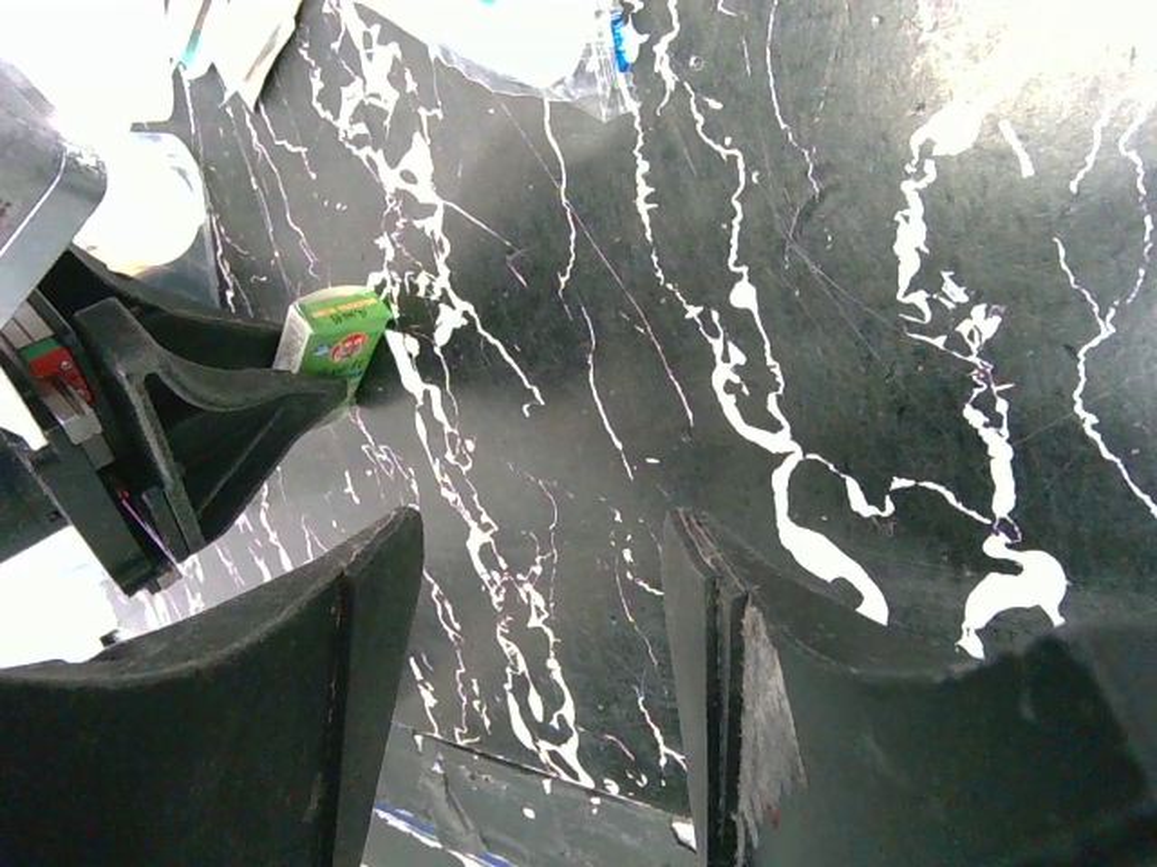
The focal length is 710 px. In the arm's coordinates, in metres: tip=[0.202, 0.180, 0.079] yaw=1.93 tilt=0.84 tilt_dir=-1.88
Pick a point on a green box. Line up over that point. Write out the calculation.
Green box: at (335, 326)
Going straight down, the gripper lands at: (702, 431)
Error right in the image ≈ -0.130 m
Error up in the image ≈ 0.013 m
Image right, in the arm's axes = (cos(yaw), sin(yaw)) = (cos(1.93), sin(1.93)) = (-0.352, 0.936)
Image up, in the arm's axes = (-sin(yaw), cos(yaw)) = (-0.936, -0.352)
Move = error right · image right + error up · image up = -0.130 · (-0.352, 0.936) + 0.013 · (-0.936, -0.352) = (0.034, -0.126) m
New position = tip + move = (0.202, 0.180) + (0.034, -0.126) = (0.236, 0.054) m
Length of the move = √(0.034² + (-0.126)²) = 0.131 m
Lined up to begin with (within 0.02 m)? 0.131 ≥ 0.02, so no
